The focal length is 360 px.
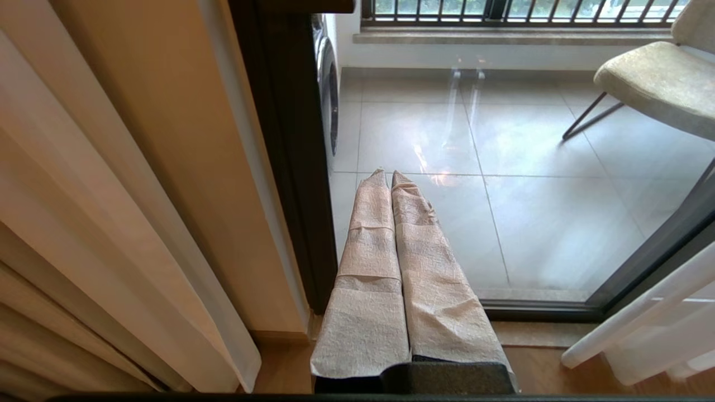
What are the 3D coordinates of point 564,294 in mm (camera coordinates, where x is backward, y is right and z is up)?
(-1314, 732, -306)

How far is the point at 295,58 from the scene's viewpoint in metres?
0.555

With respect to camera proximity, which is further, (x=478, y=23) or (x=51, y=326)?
(x=478, y=23)

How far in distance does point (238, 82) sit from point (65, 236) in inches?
13.02

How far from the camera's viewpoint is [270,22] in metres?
0.504

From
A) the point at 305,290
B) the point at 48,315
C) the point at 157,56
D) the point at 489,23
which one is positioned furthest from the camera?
the point at 489,23

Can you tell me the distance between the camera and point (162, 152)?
23.13 inches

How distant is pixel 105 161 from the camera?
18.74 inches

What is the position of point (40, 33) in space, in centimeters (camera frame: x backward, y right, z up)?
(-36.8, -33.0, 18.2)

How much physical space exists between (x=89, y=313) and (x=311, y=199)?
0.495m

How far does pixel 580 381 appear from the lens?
118.8 centimetres

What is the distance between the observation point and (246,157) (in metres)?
0.593

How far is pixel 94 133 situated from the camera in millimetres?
453

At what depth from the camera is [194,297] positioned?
27.64 inches

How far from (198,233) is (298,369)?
26.34 inches

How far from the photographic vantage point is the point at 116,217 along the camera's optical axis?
0.519 m

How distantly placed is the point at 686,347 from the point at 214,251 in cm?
118.6

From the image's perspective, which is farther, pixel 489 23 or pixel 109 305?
pixel 489 23

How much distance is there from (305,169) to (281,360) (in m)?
0.778

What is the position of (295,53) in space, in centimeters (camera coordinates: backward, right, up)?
(-55.1, -10.0, 23.7)

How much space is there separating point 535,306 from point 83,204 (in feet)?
4.324

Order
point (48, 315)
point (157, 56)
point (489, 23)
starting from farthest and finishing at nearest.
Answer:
point (489, 23) → point (48, 315) → point (157, 56)

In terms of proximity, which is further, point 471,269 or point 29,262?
point 471,269
